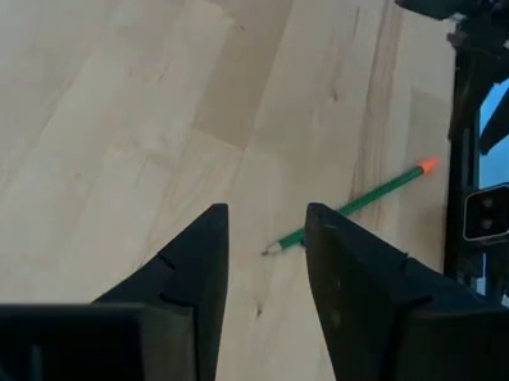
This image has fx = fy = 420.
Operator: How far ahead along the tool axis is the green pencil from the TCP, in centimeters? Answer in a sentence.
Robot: Measured along the approach axis, the fingertips are short of the green pencil by 24.7 centimetres.
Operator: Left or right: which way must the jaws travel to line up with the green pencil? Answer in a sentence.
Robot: In the photo, the green pencil is found to the right of the gripper.
